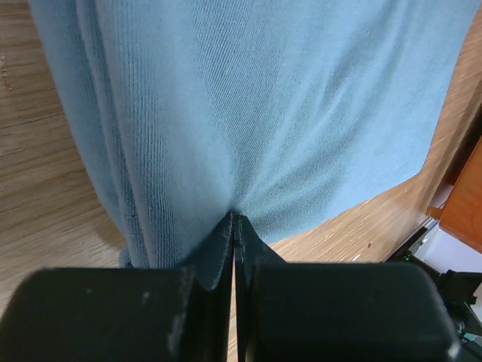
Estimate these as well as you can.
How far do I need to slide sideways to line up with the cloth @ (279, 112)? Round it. Right: 0.02 meters
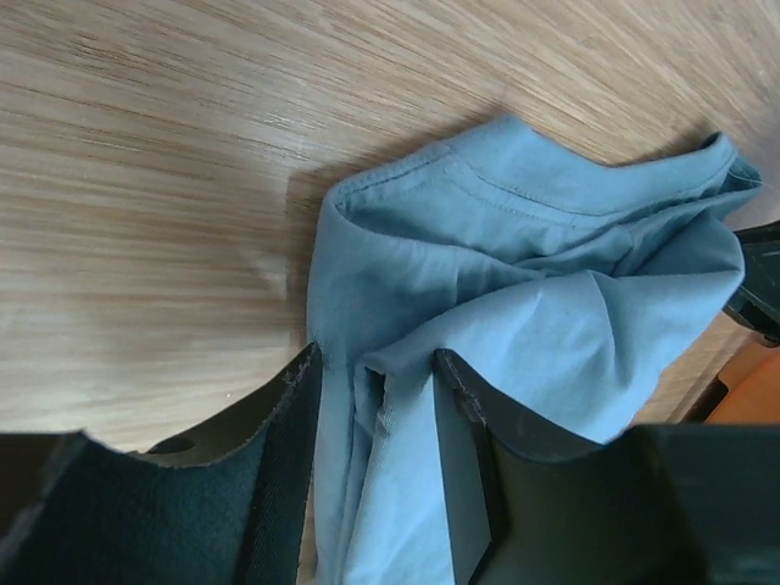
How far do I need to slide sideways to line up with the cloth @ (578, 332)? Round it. Right: 0.08 meters
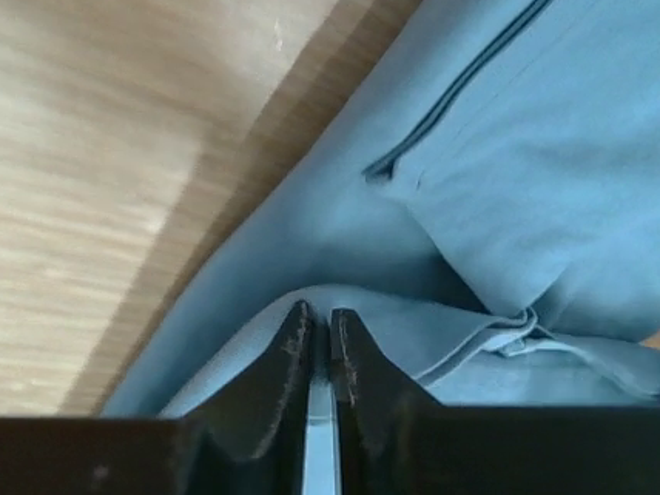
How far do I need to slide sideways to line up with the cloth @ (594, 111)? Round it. Right: 0.08 meters
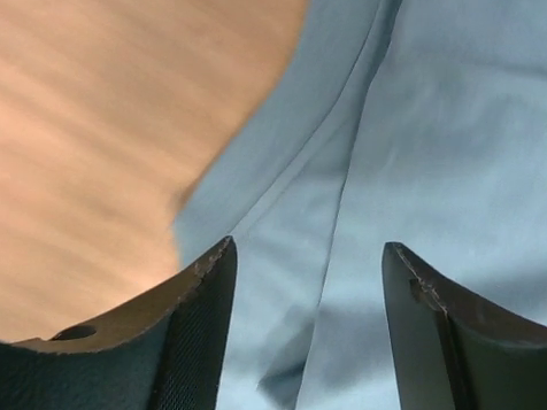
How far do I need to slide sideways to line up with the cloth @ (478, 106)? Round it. Right: 0.06 meters
